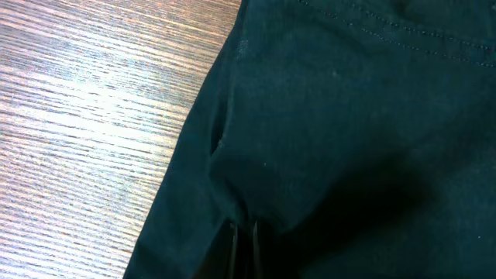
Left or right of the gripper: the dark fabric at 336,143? Right.
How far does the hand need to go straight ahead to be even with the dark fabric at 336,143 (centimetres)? 2.8 centimetres.
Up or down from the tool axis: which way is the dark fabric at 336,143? Up.
